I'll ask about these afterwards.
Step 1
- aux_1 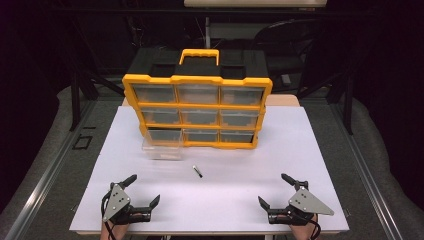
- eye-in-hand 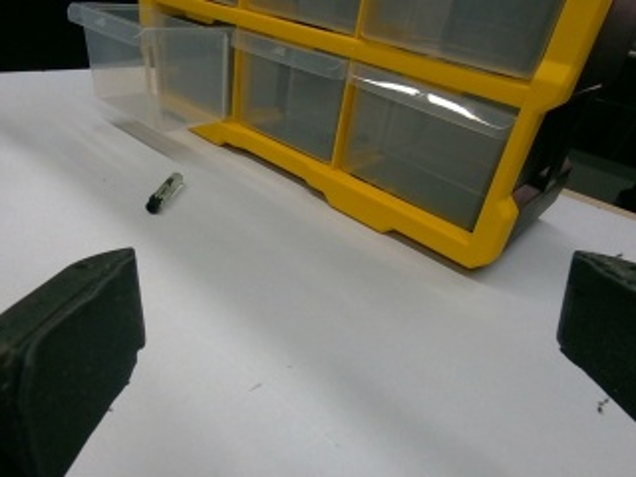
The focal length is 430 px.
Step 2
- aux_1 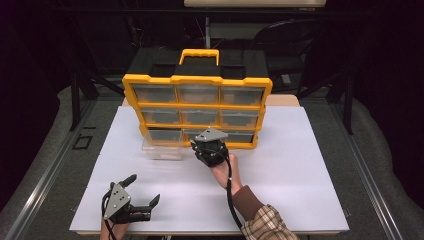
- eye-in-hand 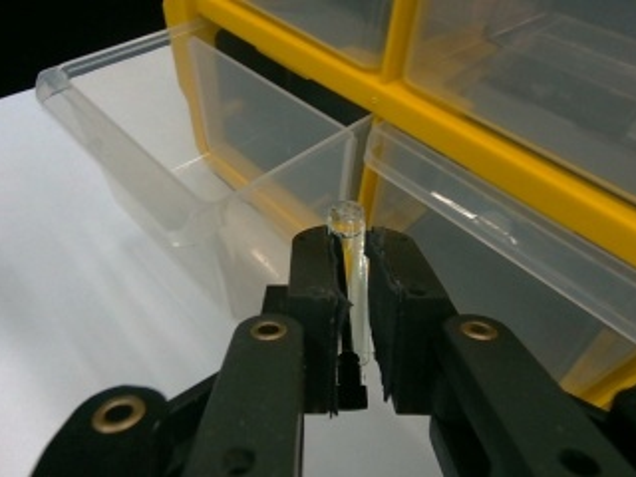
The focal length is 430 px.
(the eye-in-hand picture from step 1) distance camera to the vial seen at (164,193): 30.6 centimeters
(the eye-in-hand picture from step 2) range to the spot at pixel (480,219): 14.5 centimeters
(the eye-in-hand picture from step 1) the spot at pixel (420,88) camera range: 26.3 centimeters
